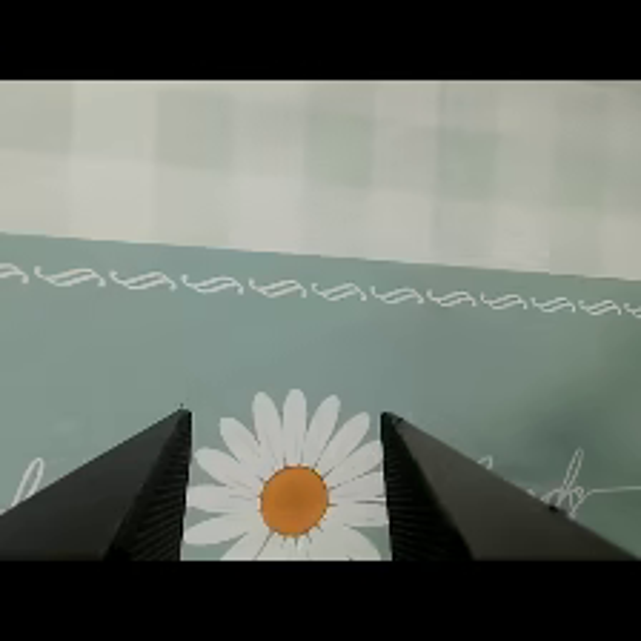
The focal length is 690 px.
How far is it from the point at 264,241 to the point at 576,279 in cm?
19.7

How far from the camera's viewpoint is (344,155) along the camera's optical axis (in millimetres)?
373

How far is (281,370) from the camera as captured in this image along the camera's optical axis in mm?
363

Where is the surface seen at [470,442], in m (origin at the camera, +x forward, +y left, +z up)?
(0.399, -0.100, -0.064)

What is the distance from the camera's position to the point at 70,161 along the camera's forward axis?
33.0 cm

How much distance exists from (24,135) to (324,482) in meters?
0.230

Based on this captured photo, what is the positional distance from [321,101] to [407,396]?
168 mm

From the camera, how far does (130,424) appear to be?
0.340 meters

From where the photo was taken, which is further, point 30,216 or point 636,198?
point 636,198

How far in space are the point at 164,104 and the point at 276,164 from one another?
6.4cm

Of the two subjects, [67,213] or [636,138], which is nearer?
[67,213]

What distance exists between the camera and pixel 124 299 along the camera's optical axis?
0.339 metres

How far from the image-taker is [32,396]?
326 mm

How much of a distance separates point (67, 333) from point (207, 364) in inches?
2.75

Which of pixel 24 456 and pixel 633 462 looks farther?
pixel 633 462

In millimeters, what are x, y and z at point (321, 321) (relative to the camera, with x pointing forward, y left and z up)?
(370, -13, 5)

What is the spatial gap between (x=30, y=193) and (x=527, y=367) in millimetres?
291

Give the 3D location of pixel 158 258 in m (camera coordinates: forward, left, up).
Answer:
(0.344, 0.070, 0.036)

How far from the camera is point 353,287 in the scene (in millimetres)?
375

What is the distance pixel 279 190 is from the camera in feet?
1.188

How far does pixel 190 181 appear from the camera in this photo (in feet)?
1.142
